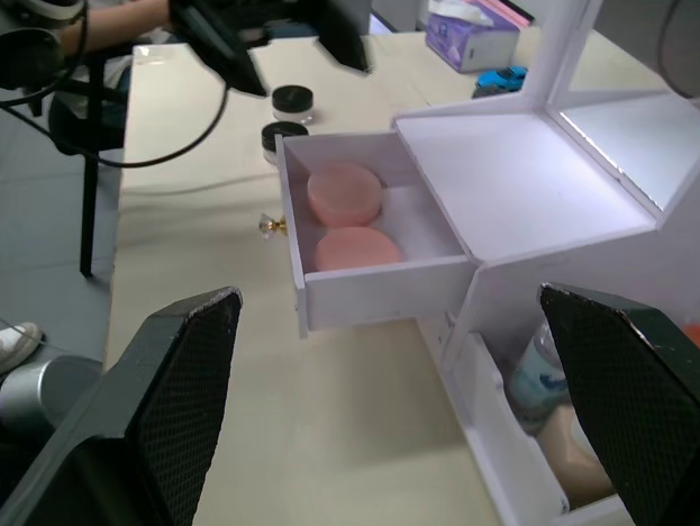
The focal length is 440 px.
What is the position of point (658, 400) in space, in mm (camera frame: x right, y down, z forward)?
(46, 21, 65)

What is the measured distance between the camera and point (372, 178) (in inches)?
12.98

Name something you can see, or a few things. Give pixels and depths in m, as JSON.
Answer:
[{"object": "compacts", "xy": [287, 116], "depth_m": 0.555}]

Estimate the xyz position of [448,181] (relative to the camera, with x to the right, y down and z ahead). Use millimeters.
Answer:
(65, -53, 288)

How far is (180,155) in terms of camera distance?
0.496 m

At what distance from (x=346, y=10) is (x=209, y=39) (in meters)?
0.086

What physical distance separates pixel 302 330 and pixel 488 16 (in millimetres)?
665

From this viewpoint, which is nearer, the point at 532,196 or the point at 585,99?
the point at 532,196

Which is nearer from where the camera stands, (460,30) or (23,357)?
(460,30)

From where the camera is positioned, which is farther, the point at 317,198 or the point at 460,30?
the point at 460,30

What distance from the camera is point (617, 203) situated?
272 mm

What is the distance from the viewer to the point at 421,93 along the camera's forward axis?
0.640 m

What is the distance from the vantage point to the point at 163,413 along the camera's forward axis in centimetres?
6.3

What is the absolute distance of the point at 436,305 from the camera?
10.72 inches

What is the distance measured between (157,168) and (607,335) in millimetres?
487

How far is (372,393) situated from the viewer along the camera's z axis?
316 millimetres

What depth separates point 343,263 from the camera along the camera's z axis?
10.72 inches

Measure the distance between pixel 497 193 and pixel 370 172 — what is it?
98 mm
